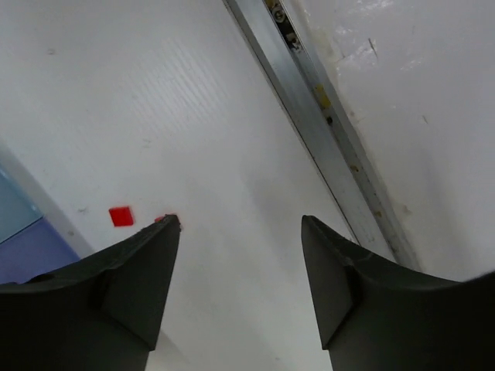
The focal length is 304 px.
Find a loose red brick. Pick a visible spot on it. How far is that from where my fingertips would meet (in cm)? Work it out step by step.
Where the fingertips would meet: pixel (237, 222), depth: about 14.9 cm
Loose red brick: pixel (121, 217), depth: about 24.2 cm
Forward = object depth - fingertip depth = 24.2 - 14.9 = 9.3 cm
Right of the fingertips: about -9.7 cm
Down from the fingertips: about 0.6 cm
Total distance = sqrt(forward^2 + right^2 + down^2) = sqrt(9.3^2 + (-9.7)^2 + 0.6^2) = 13.5 cm
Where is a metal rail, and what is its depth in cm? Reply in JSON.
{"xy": [325, 131], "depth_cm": 20.3}
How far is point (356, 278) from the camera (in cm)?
7.4
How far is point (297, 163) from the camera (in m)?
0.211
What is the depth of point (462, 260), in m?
0.223
